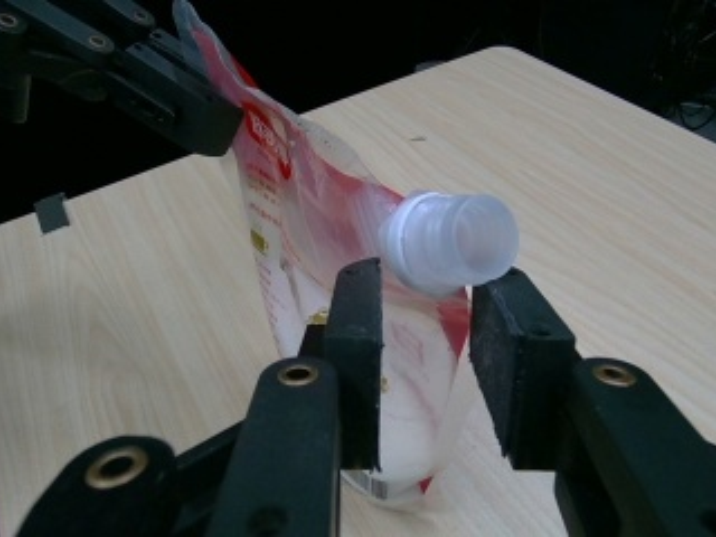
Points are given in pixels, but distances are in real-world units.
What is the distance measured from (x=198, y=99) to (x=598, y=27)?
1467 mm

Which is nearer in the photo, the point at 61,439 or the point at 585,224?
the point at 61,439

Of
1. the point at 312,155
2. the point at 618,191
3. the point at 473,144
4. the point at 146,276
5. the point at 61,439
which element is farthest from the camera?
the point at 473,144

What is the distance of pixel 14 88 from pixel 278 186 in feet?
0.27

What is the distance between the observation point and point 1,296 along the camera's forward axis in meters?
0.36

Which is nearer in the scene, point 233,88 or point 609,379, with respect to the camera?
point 609,379

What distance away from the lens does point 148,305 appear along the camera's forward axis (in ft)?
1.13

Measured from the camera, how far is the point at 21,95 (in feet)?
0.54

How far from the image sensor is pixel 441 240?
0.260 ft

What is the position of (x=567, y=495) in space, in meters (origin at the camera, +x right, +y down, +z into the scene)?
(0.031, 0.033, 0.069)

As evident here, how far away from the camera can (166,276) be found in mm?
363

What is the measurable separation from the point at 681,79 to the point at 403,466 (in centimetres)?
177.7

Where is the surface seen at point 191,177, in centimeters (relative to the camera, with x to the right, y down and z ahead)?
(-14.9, -8.1, 44.3)

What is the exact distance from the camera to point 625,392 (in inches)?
2.47

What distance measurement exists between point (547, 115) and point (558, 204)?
13.6cm

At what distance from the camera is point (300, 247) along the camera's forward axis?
17.6 cm

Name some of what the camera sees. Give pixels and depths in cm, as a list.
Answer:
- white screw cap (448, 245): 7.8 cm

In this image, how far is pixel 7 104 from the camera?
6.77 inches
